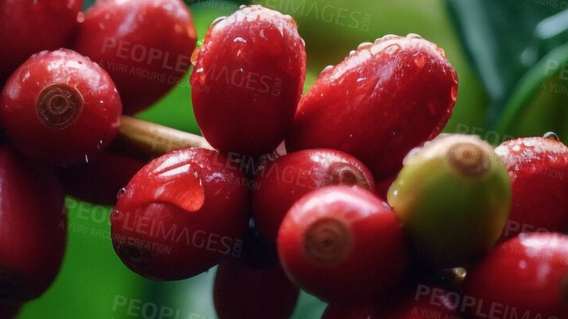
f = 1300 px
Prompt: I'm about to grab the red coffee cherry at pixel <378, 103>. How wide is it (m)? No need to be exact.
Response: 0.01 m

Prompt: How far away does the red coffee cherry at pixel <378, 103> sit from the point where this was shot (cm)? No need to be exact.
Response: 12 cm

